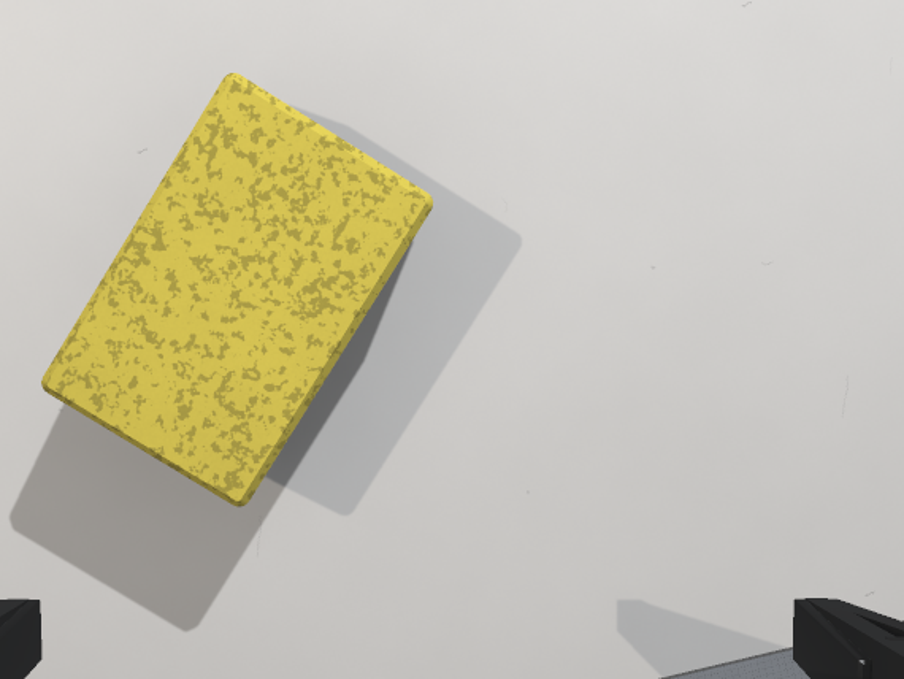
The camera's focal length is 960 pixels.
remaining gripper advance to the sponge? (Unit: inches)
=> 4
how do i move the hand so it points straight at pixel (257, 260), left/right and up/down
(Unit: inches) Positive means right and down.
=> [-1, -2]
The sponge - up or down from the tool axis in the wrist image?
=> up
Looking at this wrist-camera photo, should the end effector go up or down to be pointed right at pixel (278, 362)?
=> up
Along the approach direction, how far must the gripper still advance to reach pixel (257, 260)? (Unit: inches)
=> 4
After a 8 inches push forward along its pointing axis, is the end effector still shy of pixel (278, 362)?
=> No.
